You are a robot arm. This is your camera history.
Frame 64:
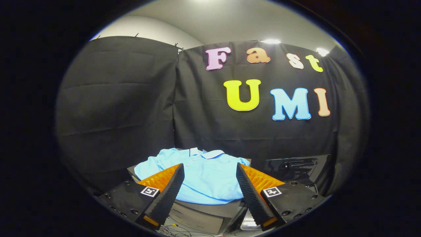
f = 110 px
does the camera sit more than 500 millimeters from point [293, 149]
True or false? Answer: true
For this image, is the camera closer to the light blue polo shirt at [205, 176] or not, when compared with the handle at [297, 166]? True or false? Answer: true
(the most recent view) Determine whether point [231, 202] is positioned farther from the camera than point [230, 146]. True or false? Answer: false
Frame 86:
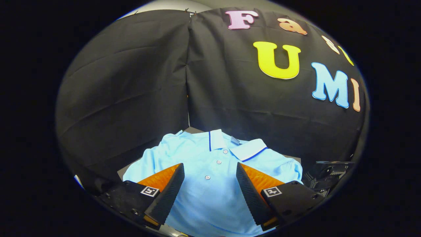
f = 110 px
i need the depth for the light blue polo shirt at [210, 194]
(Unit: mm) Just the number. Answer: 141
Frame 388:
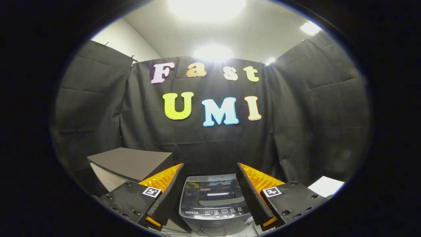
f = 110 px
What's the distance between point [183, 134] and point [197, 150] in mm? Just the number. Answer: 197
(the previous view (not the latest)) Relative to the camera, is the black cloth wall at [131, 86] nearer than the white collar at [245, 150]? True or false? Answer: false
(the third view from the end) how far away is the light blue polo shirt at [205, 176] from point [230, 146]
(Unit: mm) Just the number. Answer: 684
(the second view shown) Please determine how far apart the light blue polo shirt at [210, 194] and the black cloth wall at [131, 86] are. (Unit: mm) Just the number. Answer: 676
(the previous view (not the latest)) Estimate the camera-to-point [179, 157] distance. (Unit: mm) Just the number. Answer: 222
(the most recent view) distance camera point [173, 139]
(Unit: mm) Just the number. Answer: 866
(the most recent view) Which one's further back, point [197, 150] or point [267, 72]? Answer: point [267, 72]
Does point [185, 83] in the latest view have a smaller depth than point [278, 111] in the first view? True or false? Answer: false
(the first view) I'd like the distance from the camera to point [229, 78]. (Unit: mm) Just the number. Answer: 898
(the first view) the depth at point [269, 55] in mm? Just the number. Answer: 740
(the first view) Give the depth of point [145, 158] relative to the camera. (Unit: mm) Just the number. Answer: 710
